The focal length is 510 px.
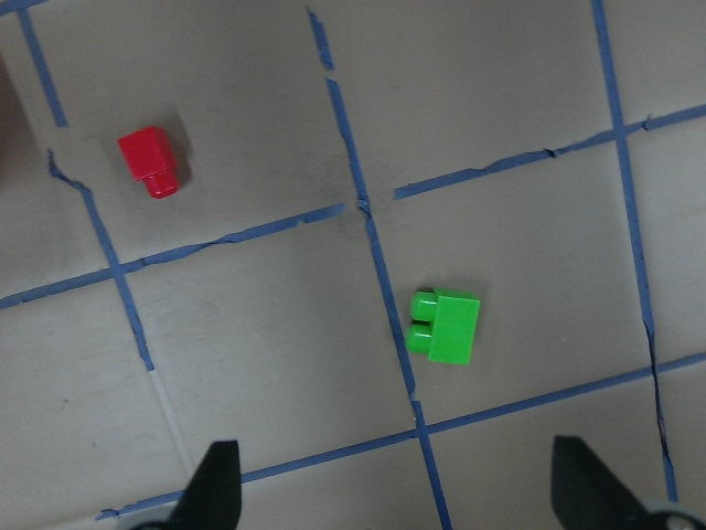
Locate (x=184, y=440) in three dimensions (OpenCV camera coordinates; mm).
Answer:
(-171, 175, 514)

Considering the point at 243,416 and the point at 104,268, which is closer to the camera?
the point at 104,268

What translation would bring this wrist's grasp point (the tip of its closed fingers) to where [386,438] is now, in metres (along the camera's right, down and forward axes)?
(0.020, 0.118, 0.359)

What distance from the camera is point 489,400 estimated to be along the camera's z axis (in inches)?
20.18

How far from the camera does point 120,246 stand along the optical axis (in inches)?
18.62

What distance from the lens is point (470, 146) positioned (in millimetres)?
461

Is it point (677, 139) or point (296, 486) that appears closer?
point (677, 139)

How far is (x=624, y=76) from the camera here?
1.484ft

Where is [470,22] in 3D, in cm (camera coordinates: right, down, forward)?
(9.9, -20.8, 44.0)

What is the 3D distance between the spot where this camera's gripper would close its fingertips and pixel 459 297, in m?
0.316

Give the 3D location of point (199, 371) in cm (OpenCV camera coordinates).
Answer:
(-15.2, 10.4, 50.0)

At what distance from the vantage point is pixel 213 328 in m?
0.491

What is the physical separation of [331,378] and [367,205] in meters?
0.172

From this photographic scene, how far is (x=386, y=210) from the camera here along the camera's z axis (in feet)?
1.548

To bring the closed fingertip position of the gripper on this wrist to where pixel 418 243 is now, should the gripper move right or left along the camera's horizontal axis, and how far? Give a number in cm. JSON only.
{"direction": "right", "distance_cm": 4.7}

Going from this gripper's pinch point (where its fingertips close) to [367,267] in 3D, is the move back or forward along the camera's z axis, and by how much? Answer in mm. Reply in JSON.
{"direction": "forward", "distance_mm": 322}

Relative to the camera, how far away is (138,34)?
0.436m

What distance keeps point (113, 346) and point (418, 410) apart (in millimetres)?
304

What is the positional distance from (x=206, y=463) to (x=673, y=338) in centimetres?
51.2

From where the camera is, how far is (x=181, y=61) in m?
0.441

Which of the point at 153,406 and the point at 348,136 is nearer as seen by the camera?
the point at 348,136

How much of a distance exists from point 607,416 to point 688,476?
0.119 metres

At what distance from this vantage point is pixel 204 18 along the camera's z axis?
434 mm

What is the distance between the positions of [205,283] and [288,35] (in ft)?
0.764

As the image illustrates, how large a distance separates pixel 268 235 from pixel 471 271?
19.3 centimetres
